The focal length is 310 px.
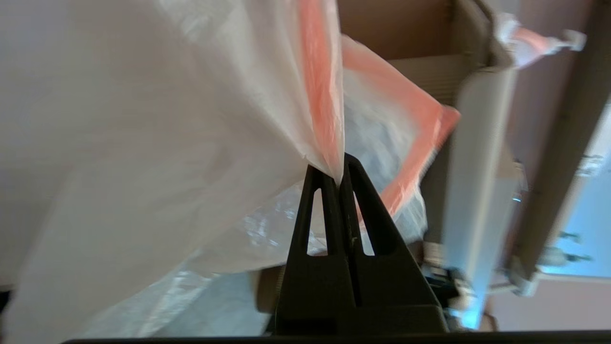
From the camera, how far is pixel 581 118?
31.33 inches

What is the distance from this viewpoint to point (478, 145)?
1.640 ft

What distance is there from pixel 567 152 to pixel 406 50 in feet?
1.743

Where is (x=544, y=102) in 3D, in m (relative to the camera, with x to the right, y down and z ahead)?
(0.666, -0.207, 0.856)

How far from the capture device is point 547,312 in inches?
53.03

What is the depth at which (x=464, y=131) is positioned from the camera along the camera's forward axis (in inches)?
19.36

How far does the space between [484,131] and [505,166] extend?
0.106m

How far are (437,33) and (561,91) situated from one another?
0.371 meters

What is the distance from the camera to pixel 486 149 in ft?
1.649

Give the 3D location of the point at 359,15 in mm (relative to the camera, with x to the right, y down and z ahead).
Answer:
(142, -429, 822)

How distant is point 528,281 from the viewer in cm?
110.0

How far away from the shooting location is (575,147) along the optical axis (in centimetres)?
83.0

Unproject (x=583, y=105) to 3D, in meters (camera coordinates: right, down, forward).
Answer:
(0.712, -0.181, 0.786)

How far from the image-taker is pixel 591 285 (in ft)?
3.977

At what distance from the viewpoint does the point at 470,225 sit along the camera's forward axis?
57.8cm

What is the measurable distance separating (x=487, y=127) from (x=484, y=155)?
49 millimetres
